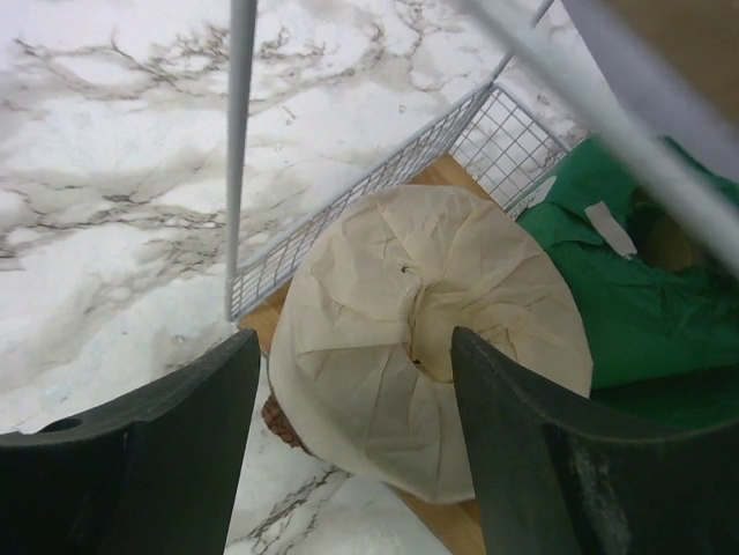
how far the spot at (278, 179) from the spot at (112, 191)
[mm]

99 mm

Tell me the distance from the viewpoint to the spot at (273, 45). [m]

0.333 m

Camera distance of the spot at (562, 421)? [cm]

7.3 cm

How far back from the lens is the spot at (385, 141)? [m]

0.331 m

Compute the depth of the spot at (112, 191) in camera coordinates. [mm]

266 mm

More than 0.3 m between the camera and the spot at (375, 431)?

no

